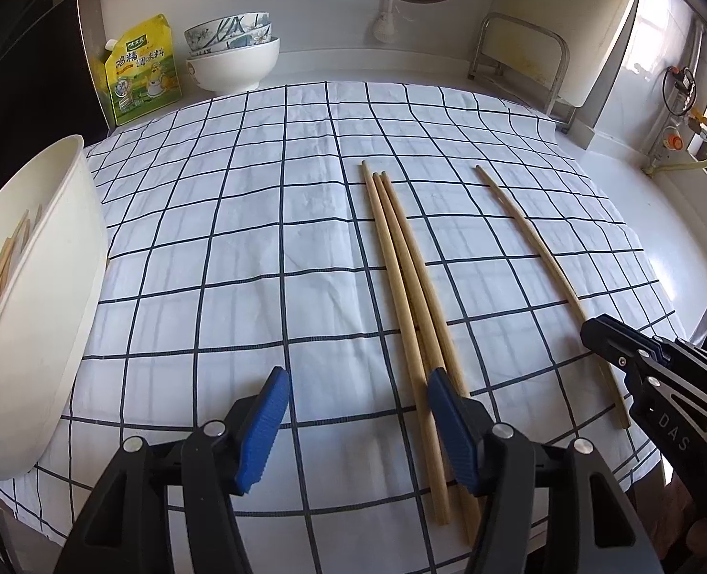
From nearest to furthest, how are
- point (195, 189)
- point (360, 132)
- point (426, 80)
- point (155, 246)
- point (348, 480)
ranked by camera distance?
point (348, 480) < point (155, 246) < point (195, 189) < point (360, 132) < point (426, 80)

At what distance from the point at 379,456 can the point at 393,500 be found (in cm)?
2.1

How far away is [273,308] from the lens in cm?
14.4

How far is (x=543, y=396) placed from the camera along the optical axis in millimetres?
122

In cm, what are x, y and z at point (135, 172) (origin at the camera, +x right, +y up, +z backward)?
(-22.0, 11.8, -21.8)

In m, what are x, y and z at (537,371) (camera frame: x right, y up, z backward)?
(0.099, -0.045, -0.130)

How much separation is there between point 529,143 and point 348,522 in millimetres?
404

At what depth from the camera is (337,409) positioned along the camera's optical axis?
11.8 centimetres

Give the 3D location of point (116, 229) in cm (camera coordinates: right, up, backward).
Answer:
(-19.1, 4.9, -17.6)

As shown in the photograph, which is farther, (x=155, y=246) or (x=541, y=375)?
(x=155, y=246)

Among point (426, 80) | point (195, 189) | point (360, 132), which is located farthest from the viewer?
point (426, 80)

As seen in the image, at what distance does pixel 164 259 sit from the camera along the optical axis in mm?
160

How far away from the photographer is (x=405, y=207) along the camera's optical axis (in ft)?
0.630

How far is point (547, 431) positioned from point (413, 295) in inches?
4.08

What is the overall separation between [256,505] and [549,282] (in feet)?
0.686

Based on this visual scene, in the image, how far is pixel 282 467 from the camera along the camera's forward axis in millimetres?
102

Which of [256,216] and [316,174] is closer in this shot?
[256,216]

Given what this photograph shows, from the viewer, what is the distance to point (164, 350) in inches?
5.00

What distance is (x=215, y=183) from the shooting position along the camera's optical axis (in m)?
0.201

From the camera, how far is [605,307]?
6.15 inches

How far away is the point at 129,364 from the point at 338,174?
0.187m

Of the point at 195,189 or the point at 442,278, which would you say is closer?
the point at 442,278

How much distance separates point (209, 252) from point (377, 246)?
0.335ft
